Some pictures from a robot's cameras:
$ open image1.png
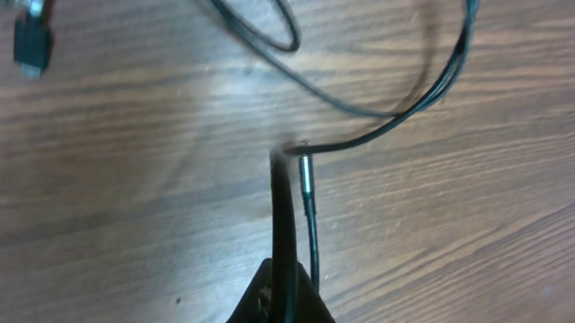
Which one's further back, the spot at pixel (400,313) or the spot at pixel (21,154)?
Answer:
The spot at pixel (400,313)
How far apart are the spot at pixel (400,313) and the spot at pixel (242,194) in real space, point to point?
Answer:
0.180 m
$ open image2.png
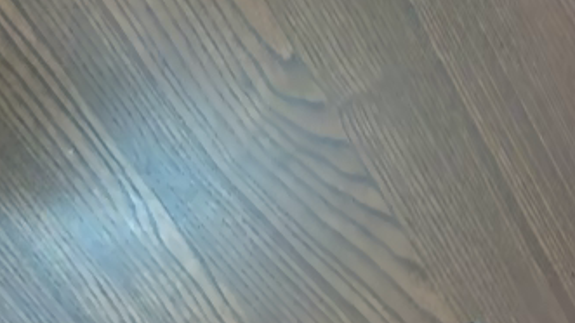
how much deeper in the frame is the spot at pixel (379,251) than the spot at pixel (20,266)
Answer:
0.110 m
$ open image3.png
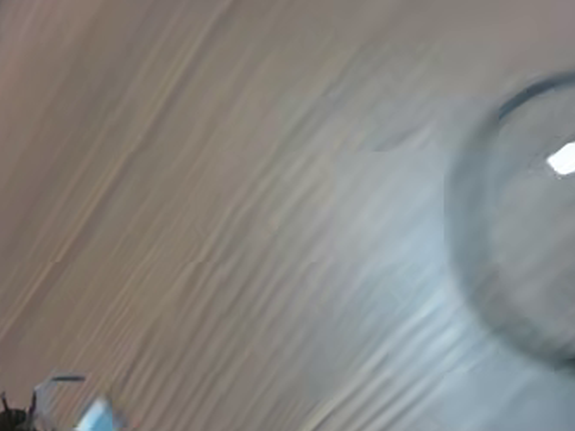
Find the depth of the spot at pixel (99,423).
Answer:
0.396 m
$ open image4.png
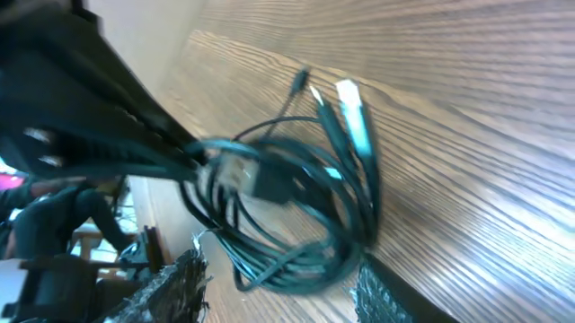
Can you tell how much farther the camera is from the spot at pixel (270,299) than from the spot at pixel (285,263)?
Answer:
0.108 m
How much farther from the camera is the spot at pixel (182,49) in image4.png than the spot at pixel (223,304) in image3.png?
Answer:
0.445 m
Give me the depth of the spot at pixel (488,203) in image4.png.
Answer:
0.174 m
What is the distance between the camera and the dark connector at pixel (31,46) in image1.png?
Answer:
0.150 m
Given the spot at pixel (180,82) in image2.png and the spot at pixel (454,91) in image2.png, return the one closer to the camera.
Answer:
The spot at pixel (180,82) in image2.png
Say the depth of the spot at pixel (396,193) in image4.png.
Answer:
0.219 m
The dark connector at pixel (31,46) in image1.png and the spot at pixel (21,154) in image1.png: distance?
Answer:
0.054 m
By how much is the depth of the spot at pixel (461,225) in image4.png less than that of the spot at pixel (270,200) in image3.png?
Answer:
0.155 m
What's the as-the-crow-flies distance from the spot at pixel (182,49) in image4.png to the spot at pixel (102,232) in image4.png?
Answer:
1.562 m
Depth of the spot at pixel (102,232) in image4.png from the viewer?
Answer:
1.836 m
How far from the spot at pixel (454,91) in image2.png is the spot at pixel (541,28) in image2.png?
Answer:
0.090 m
